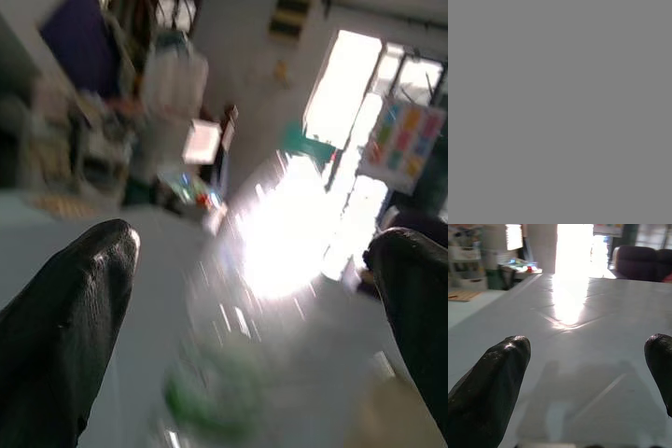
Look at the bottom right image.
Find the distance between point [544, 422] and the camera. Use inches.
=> About 5.8 inches
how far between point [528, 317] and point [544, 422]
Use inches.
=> About 8.5 inches
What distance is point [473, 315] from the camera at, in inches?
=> About 13.3 inches
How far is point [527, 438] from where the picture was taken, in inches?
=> About 5.3 inches
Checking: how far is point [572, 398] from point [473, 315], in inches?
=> About 9.8 inches
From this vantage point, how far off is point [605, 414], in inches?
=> About 6.1 inches
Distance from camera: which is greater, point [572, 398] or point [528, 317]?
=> Point [528, 317]
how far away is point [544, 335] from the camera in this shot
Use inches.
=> About 11.0 inches
